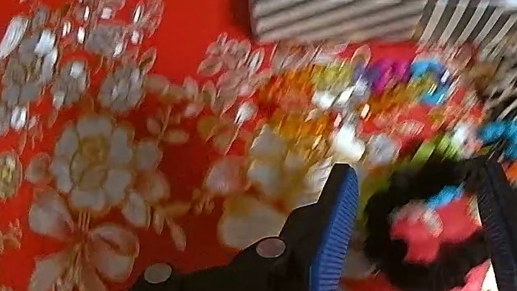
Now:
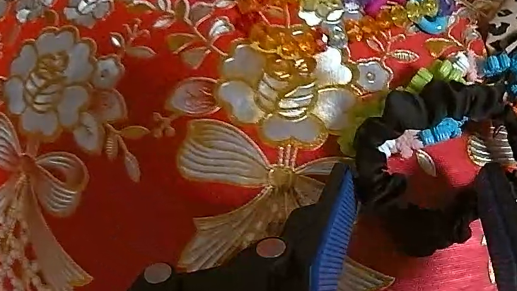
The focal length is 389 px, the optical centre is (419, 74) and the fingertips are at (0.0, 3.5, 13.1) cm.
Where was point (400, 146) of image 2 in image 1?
[407, 211]
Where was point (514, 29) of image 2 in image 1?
[508, 94]
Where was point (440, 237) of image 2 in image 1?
[447, 278]
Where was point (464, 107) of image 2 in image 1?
[460, 180]
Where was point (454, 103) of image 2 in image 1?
[452, 176]
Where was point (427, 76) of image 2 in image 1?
[428, 149]
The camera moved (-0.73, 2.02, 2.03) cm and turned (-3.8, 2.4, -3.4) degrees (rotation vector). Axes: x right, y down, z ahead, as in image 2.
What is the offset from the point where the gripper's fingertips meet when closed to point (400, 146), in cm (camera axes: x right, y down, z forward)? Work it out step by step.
In image 1: (407, 211)
Lens distortion: too large to triangulate
Estimated depth ≈ 14.1 cm
Right of the camera = (x - centre x) × depth / focal length = (400 - 419) × 14.1 / 389 = -0.7 cm
Down from the camera = (y - centre y) × depth / focal length = (146 - 74) × 14.1 / 389 = 2.6 cm
Offset = (right, down, depth) - fingertips = (-0.7, 2.6, 14.1) - (0.0, 3.5, 13.1) = (-0.7, -0.9, 1.0) cm
Is that point where the fingertips would close? maybe
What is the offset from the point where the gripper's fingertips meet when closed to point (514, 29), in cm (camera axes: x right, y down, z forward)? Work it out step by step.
In image 1: (508, 94)
Lens distortion: small
Without the rotation = (508, 94) rotated by (3.8, -2.4, 3.4) degrees = (490, 73)
Disparity in y = 73 - 29 = 44 px
Pixels from centre = 73 - 74 = -1 px
Depth = (focal length × move down - pixels from centre × move ahead) / disparity = (389 × 2.02 - (-1) × 2.03) / 44 = (785.78 - (-2.03)) / 44 = 787.81 / 44 = 17.9 cm
Right of the camera = (x - centre x) × depth / focal length = (514 - 419) × 17.9 / 389 = 4.4 cm
Down from the camera = (y - centre y) × depth / focal length = (29 - 74) × 17.9 / 389 = -2.1 cm
Offset = (right, down, depth) - fingertips = (4.4, -2.1, 17.9) - (0.0, 3.5, 13.1) = (4.4, -5.6, 4.8) cm
Is that point where the fingertips would close? no
